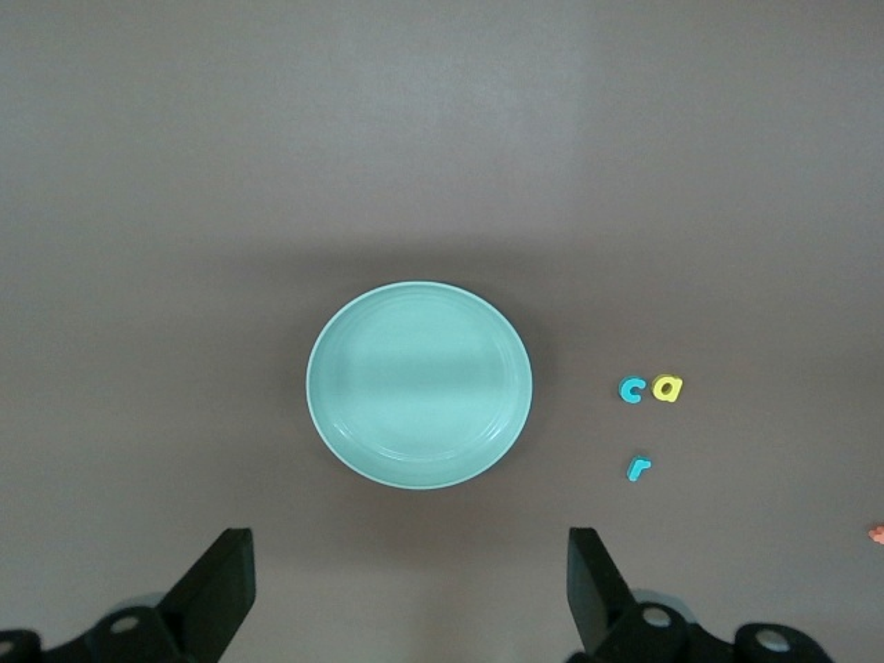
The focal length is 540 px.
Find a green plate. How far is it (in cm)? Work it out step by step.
Location: (419, 369)
Opposite edges: (307, 385), (531, 385)
Size in pixels = 531 − 307 = 224 px
Actual size ≈ 19.6 cm
Distance from the camera = focal length × actual size / size in pixels = 540 × 19.6 / 224 = 47.2 cm
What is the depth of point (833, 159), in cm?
44.3
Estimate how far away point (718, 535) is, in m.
0.556
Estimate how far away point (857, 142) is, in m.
0.440
